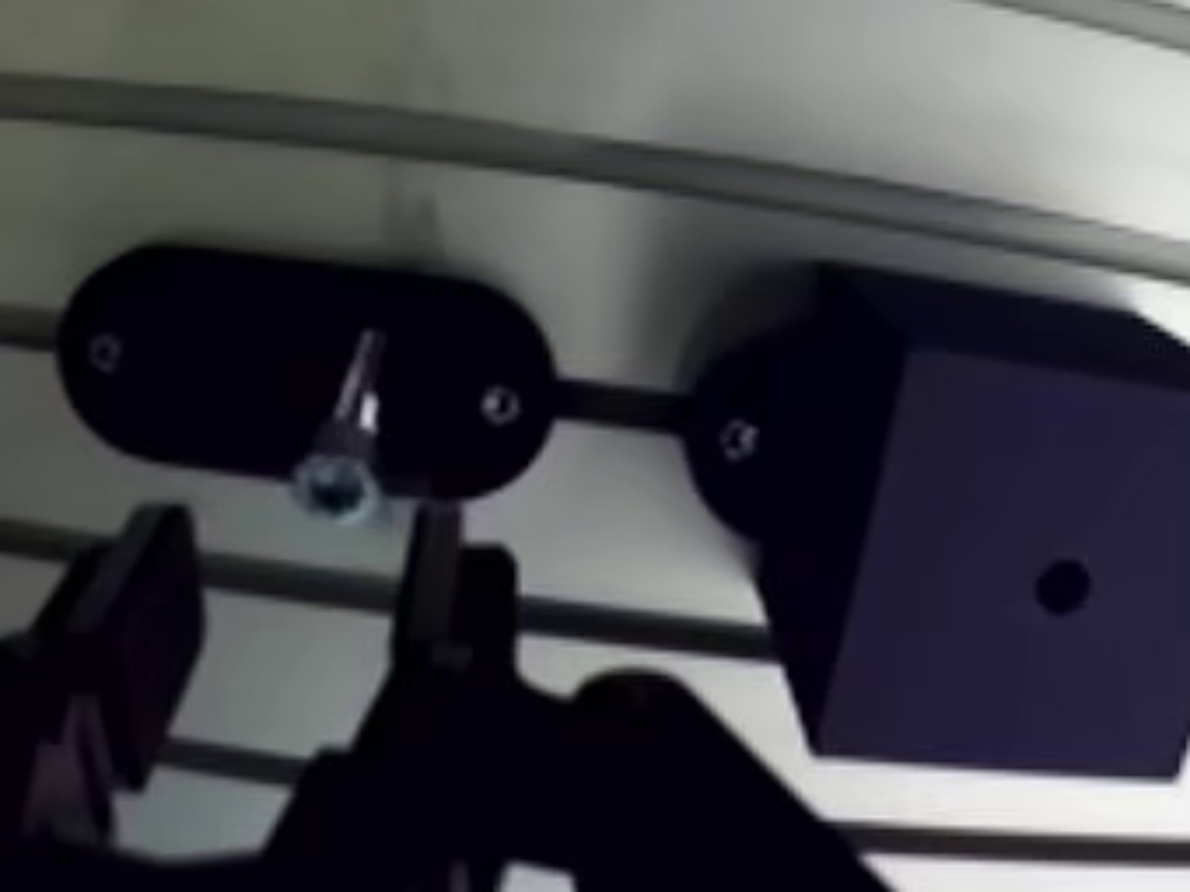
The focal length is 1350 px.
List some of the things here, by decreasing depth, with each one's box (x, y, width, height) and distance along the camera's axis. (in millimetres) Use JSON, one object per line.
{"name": "black oval plate", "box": [56, 245, 500, 255], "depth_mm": 265}
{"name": "silver metal bolt", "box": [290, 329, 95, 196], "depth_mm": 227}

